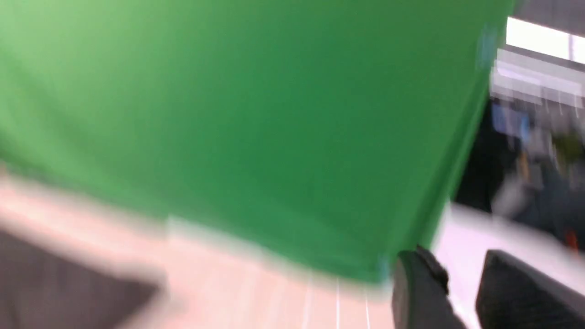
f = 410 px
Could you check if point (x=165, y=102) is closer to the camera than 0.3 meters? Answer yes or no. No
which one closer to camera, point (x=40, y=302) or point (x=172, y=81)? point (x=40, y=302)
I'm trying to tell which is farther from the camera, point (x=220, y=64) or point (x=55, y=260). point (x=220, y=64)
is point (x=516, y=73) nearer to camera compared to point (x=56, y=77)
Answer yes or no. No
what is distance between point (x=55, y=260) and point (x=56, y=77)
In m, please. 0.354
